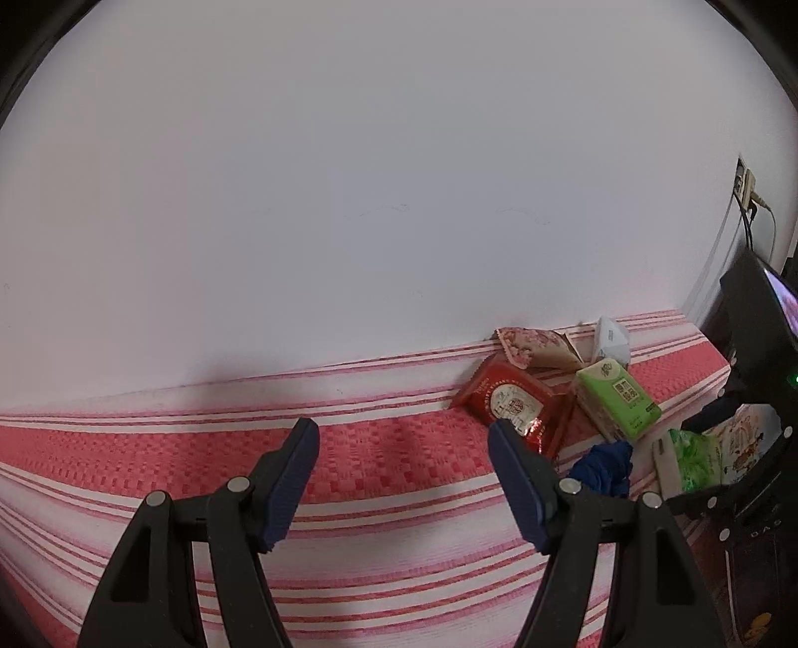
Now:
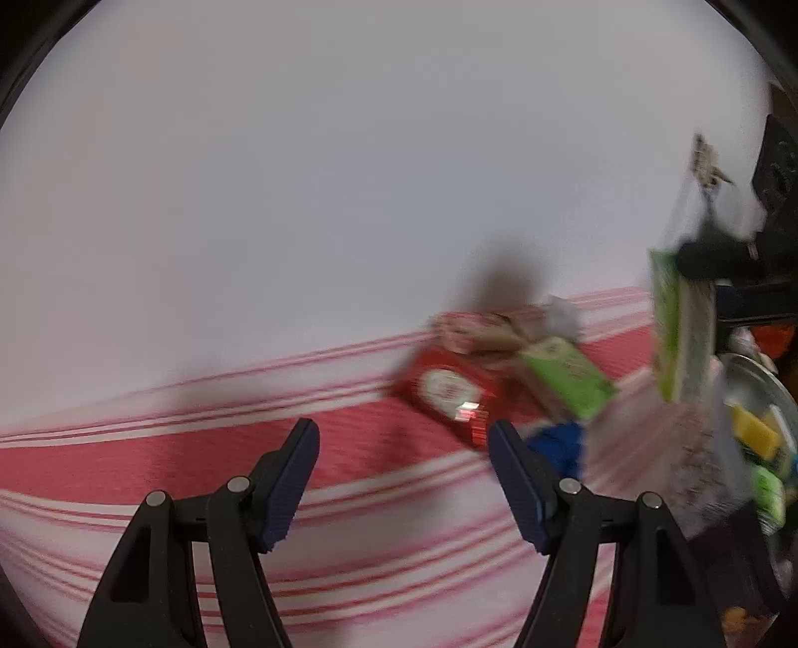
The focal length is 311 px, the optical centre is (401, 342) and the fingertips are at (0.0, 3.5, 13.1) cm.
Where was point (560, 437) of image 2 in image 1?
[607, 453]
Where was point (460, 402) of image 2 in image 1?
[525, 416]
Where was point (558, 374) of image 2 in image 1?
[609, 393]
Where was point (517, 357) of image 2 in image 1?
[574, 375]
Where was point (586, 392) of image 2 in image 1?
[634, 412]
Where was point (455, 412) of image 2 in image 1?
[522, 427]
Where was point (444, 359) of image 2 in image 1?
[507, 373]
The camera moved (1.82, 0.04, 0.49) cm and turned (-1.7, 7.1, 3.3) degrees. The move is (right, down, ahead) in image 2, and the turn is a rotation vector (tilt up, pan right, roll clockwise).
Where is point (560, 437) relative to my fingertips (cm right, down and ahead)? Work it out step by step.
In image 1: (607, 453)
Lens distortion: too large to triangulate
Depth ≈ 14.6 cm
Right of the camera ≈ 8.5 cm
Down from the camera ≈ 5.1 cm
From the fingertips = (right, down, depth) - fingertips = (8.5, 5.1, 14.6) - (0.0, 3.5, 13.1) = (8.5, 1.6, 1.5) cm
If I closed now, would that point be between the fingertips? no
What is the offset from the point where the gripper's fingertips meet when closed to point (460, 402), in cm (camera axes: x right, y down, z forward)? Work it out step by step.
In image 1: (525, 416)
Lens distortion: too large to triangulate
Depth ≈ 17.4 cm
Right of the camera = (x - centre x) · depth / focal length = (460 - 401) · 17.4 / 311 = 3.3 cm
Down from the camera = (y - centre y) · depth / focal length = (402 - 342) · 17.4 / 311 = 3.4 cm
From the fingertips = (right, down, depth) - fingertips = (3.3, 3.4, 17.4) - (0.0, 3.5, 13.1) = (3.3, -0.1, 4.3) cm
If I closed now, would that point be between the fingertips? no
